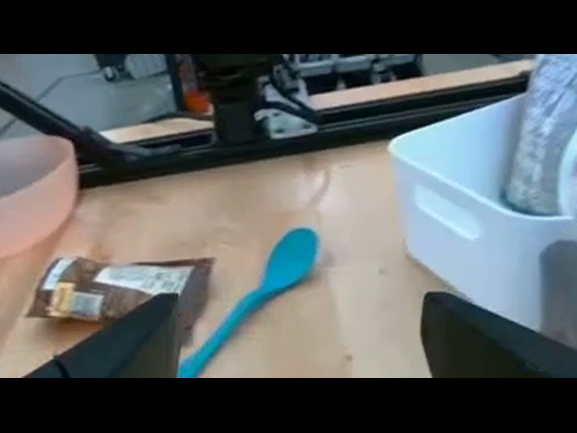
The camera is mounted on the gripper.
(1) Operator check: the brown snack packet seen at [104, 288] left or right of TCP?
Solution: left
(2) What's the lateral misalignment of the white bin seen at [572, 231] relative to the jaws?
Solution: right: 14.5 centimeters
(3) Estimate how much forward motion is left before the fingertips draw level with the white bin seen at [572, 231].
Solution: about 14.4 centimeters
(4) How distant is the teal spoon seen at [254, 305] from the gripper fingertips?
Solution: about 26.0 centimeters
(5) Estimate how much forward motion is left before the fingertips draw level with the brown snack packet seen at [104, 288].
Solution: about 24.0 centimeters
